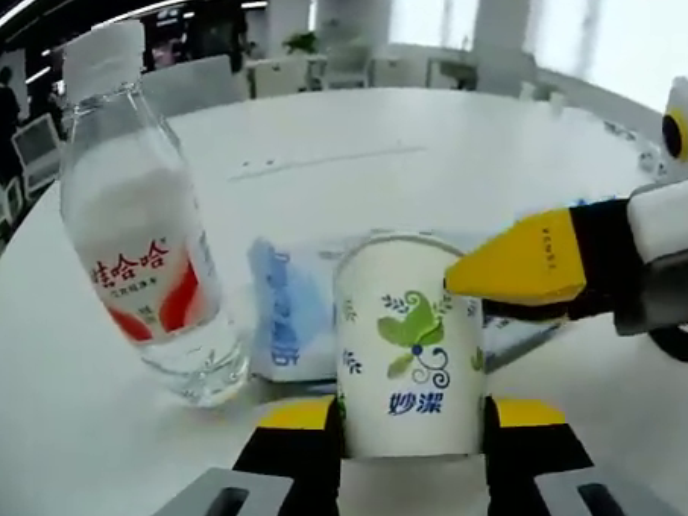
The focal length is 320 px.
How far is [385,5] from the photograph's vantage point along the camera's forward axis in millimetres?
3438

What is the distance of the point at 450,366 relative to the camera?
92 millimetres

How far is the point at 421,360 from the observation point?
3.62 inches

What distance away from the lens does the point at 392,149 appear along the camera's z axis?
1.497 ft

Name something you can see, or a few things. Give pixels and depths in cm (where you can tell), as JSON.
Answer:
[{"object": "water bottle", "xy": [143, 254]}, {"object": "white table", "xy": [386, 157], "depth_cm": 43.2}]

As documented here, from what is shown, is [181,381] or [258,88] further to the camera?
[258,88]

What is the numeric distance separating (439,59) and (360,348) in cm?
322.4

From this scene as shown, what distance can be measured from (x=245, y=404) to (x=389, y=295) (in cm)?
11.4

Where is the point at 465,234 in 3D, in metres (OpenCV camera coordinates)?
(0.101, -0.020, 0.255)

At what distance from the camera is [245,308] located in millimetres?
216

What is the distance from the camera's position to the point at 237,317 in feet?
0.69

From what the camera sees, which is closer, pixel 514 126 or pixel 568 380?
pixel 568 380

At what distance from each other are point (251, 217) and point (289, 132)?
0.954 feet

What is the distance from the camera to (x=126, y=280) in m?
0.10

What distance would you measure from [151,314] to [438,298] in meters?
0.11

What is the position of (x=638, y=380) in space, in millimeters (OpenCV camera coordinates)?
(198, 86, 140)

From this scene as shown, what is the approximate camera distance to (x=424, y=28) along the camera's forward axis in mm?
2990

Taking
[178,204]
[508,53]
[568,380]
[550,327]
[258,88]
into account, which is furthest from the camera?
[258,88]
